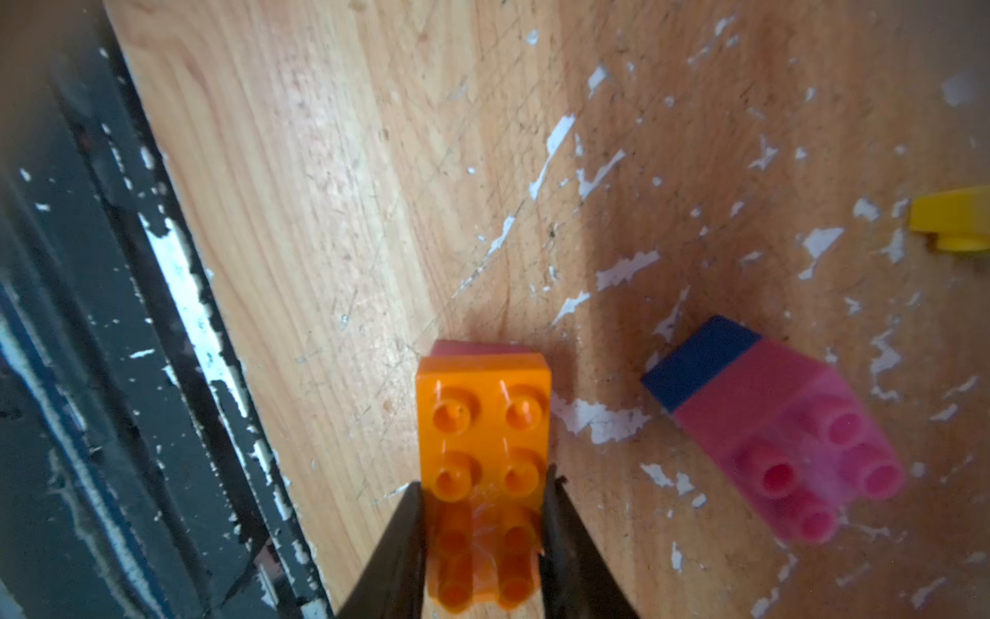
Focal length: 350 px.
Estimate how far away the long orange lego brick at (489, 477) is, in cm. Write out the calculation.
True span ≈ 3.1 cm
Opposite edges: (421, 477), (546, 477)
Span in pixels = 546 − 421 = 125 px
Depth = focal length × true span ÷ span in pixels = 350 × 3.1 ÷ 125 = 8.7 cm
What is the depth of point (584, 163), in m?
0.100
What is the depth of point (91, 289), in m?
0.107
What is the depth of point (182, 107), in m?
0.095
